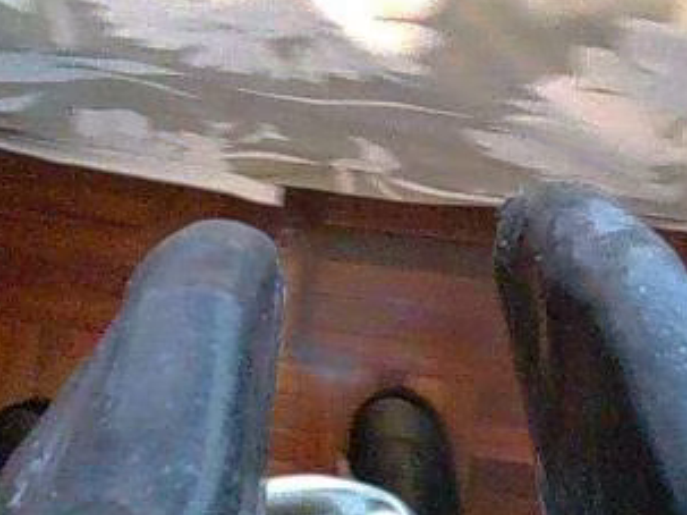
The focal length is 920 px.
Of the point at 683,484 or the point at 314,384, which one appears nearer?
the point at 683,484

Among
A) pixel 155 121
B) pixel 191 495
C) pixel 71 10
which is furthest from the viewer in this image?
pixel 155 121

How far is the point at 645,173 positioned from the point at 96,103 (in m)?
0.239

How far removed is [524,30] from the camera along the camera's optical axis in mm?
286

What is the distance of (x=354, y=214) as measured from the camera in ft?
2.190

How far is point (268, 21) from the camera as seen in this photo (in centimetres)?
29.5

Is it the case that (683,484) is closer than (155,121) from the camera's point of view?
Yes

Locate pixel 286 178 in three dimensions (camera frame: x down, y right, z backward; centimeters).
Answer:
(-4.3, -3.1, -49.9)

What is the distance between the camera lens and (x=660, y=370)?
0.205 feet

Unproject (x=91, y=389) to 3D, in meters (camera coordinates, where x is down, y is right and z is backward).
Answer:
(0.010, -0.018, -0.065)

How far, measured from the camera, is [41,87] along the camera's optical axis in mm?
379

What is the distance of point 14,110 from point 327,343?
319 mm

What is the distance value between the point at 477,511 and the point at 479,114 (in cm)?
40.3

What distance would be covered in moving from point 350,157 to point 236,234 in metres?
0.360

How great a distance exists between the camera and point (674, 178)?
38.4 cm

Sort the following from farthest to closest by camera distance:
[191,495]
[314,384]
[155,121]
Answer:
[314,384]
[155,121]
[191,495]

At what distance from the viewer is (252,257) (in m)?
0.083

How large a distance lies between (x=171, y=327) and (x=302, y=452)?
0.622m

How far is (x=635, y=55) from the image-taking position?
0.292 meters

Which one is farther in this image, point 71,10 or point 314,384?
point 314,384

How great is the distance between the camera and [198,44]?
0.317m

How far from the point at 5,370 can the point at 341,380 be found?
258 mm

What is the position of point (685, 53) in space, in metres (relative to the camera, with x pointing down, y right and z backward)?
(-0.065, 0.109, -0.288)
